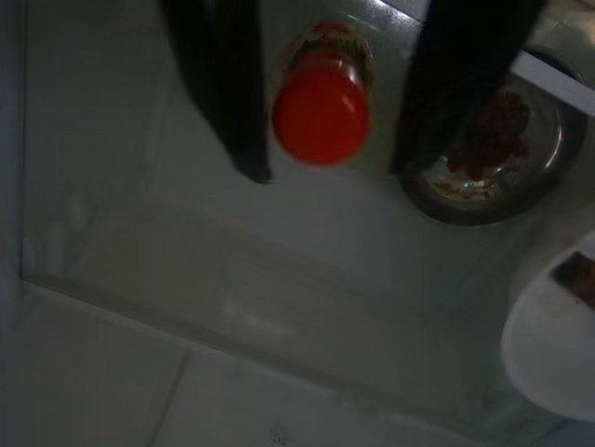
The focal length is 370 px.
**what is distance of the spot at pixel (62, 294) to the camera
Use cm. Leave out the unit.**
26

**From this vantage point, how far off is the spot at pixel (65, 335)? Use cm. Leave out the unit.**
24

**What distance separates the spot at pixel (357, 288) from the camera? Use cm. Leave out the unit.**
46

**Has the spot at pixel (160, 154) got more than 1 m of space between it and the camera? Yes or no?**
no

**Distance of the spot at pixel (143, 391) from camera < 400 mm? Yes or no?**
yes

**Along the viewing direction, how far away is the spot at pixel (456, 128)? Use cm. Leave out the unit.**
8

